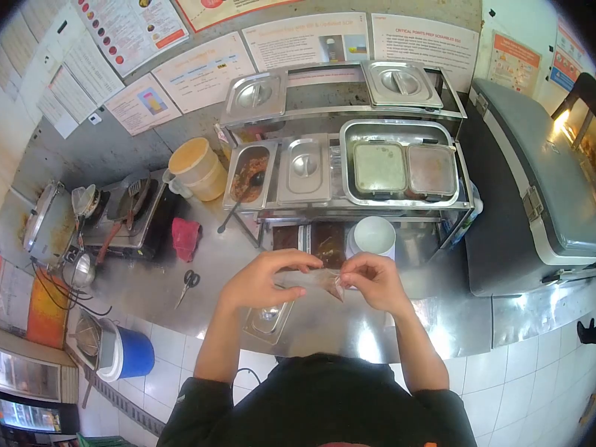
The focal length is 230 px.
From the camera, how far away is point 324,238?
0.638 meters

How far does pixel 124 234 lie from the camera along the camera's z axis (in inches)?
28.56

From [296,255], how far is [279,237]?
36.9cm

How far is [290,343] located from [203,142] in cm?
68.7

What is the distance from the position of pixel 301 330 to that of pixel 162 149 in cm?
86.0

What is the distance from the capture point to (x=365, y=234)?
1.876 feet

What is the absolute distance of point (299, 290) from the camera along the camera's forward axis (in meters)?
0.317

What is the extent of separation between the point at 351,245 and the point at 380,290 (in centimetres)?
30.5

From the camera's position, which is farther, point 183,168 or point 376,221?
point 183,168

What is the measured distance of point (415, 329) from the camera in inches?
12.05

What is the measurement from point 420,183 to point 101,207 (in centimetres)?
141.7

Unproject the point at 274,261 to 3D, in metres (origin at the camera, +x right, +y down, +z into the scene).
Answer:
(-0.031, 0.051, 0.308)

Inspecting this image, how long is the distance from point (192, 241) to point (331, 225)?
476 millimetres

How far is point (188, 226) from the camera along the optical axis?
77.1 cm

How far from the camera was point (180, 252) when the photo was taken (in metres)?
0.716

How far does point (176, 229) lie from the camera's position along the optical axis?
76.1 centimetres

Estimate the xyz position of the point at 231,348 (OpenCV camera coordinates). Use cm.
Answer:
(-10.6, 20.1, 31.9)

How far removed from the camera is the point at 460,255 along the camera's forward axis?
55.0 cm

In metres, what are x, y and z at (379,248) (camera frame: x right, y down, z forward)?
(0.214, 0.062, 0.573)

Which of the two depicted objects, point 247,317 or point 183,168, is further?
point 183,168
